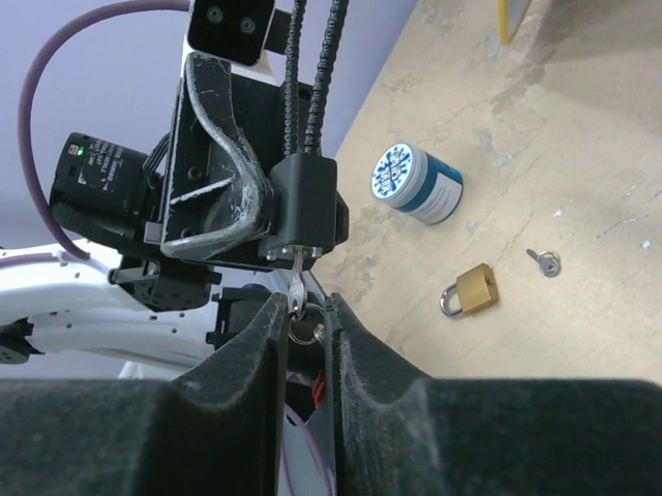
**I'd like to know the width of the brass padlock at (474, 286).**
roughly 37 millimeters

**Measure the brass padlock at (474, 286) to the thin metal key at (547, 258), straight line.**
roughly 63 millimeters

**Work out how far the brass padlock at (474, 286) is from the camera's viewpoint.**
roughly 389 millimeters

